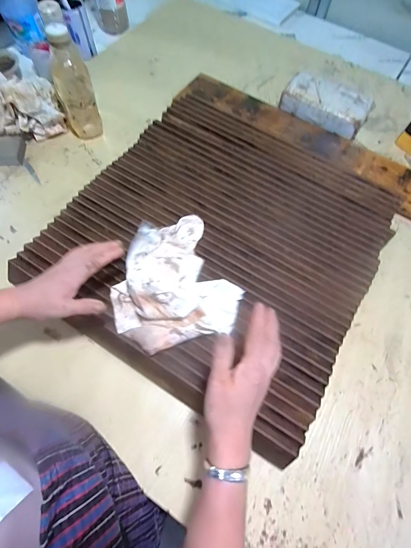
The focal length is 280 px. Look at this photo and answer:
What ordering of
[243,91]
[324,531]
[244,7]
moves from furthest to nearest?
[244,7], [243,91], [324,531]

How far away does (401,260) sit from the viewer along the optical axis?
0.584m

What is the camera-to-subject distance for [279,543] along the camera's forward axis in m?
0.388

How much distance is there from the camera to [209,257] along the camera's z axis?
0.517 meters

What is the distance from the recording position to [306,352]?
1.493 feet

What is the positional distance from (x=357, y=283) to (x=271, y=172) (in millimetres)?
290

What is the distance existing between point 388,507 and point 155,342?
422 mm

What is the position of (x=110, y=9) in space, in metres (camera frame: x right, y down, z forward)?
(-0.290, -0.804, 0.848)

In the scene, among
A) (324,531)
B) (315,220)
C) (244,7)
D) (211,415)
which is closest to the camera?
(211,415)

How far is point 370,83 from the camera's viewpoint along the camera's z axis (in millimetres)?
805

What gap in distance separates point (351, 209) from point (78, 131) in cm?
64.9

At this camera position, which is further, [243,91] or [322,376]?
[243,91]

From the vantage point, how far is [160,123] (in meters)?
0.656

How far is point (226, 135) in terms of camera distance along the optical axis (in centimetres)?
64.8

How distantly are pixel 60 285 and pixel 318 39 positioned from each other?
3.634ft

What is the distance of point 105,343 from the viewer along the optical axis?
484 millimetres

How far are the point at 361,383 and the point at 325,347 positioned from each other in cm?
9.7

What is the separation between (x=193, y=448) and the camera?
1.409 feet

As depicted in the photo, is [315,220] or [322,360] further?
[315,220]

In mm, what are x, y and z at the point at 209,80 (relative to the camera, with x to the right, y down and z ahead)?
(11, -524, 757)

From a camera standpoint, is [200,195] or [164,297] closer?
[164,297]

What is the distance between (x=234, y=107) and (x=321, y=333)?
0.610 metres

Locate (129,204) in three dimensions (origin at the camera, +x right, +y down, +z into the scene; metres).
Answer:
(-0.153, -0.141, 0.563)
